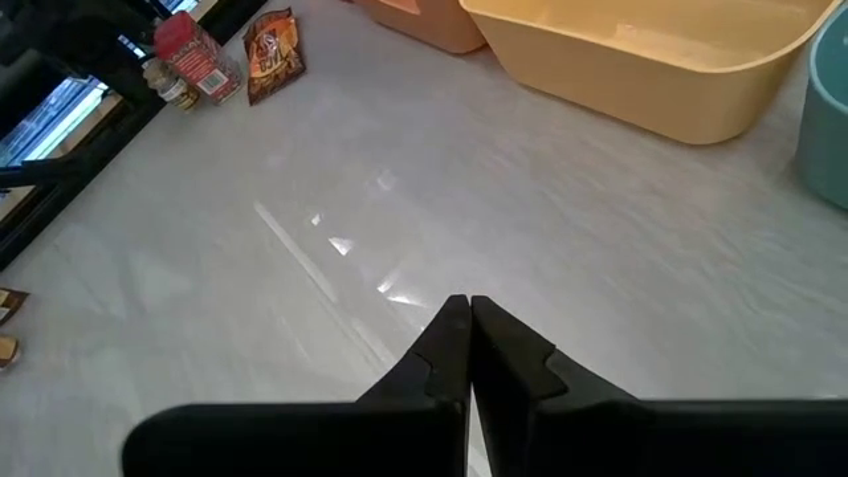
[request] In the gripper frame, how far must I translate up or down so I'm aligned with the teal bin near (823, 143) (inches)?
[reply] 1.2 inches up.
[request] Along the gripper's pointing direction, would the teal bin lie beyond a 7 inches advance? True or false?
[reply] False.
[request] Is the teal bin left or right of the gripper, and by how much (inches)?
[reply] 6.4 inches right.
